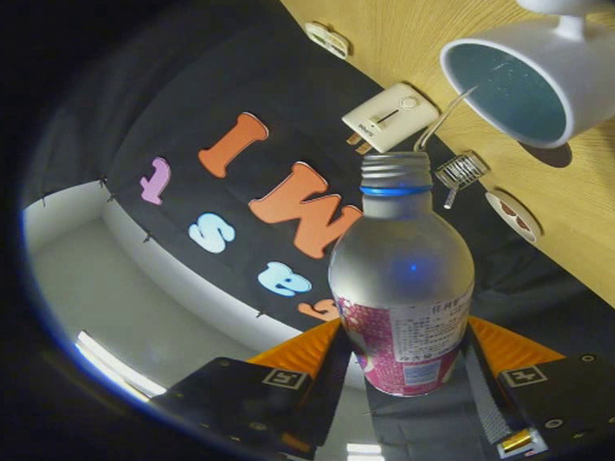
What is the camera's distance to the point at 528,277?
2.796 feet

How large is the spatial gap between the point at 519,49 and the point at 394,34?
292mm

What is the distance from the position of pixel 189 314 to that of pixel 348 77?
73.09 inches

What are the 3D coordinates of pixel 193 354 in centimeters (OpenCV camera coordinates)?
(-89.3, 94.9, 153.0)

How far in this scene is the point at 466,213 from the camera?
0.881 metres

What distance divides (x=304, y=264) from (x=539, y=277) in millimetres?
1065

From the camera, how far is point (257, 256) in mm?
1138

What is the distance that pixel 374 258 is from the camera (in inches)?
3.78

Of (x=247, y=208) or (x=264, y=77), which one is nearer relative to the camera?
(x=264, y=77)

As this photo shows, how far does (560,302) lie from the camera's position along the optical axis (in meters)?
0.678

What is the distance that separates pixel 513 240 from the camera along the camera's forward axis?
892 mm

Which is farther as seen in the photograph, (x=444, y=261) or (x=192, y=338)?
(x=192, y=338)

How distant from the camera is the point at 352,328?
11.3cm

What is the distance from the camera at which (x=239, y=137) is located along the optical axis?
866mm

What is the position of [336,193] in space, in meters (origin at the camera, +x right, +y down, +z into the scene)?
(0.102, -0.153, 0.942)

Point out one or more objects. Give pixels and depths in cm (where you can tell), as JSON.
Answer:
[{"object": "white cup", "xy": [547, 80]}, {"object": "small white box", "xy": [390, 117], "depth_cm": 43.3}, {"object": "thin stream", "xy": [436, 125]}, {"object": "bottle", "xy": [402, 281], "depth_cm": 9.0}]

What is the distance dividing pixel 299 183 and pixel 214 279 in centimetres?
72.0

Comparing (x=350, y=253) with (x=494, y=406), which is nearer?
(x=494, y=406)
